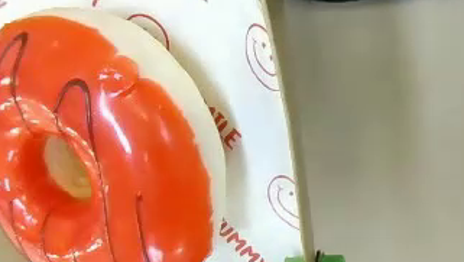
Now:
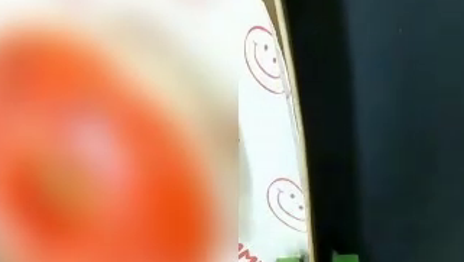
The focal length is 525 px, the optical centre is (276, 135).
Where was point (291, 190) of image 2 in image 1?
moved
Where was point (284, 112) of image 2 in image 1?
moved
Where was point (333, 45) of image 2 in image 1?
out of view
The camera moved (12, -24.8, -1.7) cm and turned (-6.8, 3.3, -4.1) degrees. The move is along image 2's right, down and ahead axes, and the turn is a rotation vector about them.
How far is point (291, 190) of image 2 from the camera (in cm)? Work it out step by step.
In image 1: it moved, so can't triangulate
Depth by eye ≈ 14.0 cm
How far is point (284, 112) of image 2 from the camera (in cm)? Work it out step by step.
In image 1: it moved, so can't triangulate
Depth by eye ≈ 13.1 cm
